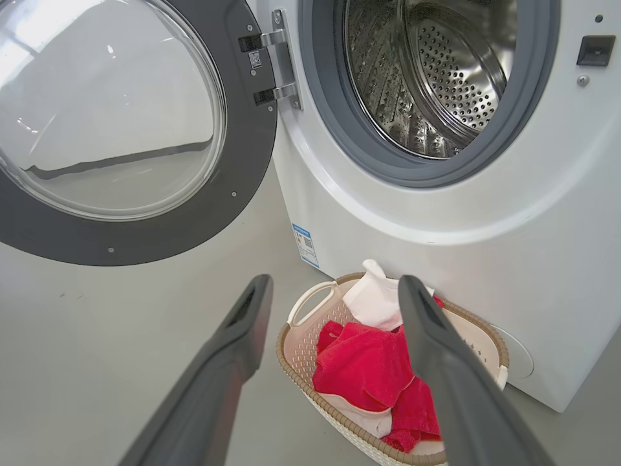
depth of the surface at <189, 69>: 44.9 centimeters
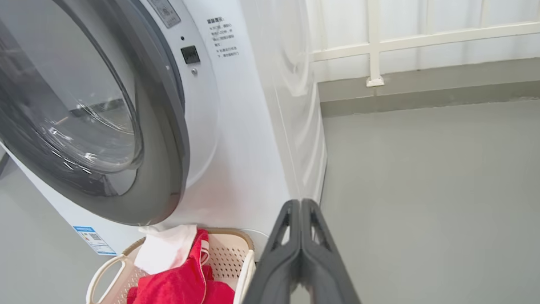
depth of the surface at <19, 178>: 149.3 centimeters
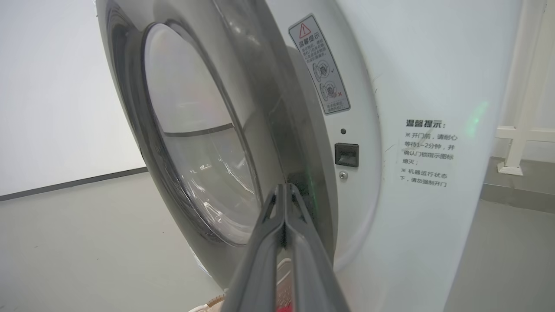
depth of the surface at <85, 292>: 67.6 centimeters
